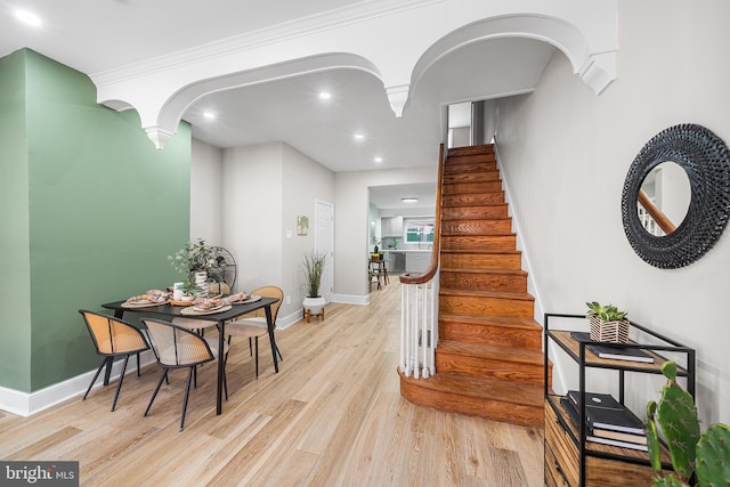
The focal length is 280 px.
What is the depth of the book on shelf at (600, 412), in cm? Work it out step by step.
Endpoints: (567, 393), (644, 433)
Physical size ≈ 34.8 cm
Size in pixels = √((644 - 567)² + (433 - 393)²) = 87 px
Depth = focal length · physical size / size in pixels = 280 · 34.8 / 87 = 112.0 cm
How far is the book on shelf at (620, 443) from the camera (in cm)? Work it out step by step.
Endpoints: (587, 441), (646, 443)
Physical size ≈ 21.8 cm
Size in pixels = √((646 - 587)² + (443 - 441)²) = 59 px
Depth = focal length · physical size / size in pixels = 280 · 21.8 / 59 = 103.5 cm
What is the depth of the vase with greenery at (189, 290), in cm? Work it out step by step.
Endpoints: (176, 290), (203, 290)
Physical size ≈ 25.6 cm
Size in pixels = 203 - 176 = 27 px
Depth = focal length · physical size / size in pixels = 280 · 25.6 / 27 = 265.5 cm
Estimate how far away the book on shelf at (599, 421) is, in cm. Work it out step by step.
Endpoints: (568, 414), (645, 429)
Physical size ≈ 29.5 cm
Size in pixels = √((645 - 568)² + (429 - 414)²) = 78 px
Depth = focal length · physical size / size in pixels = 280 · 29.5 / 78 = 105.9 cm
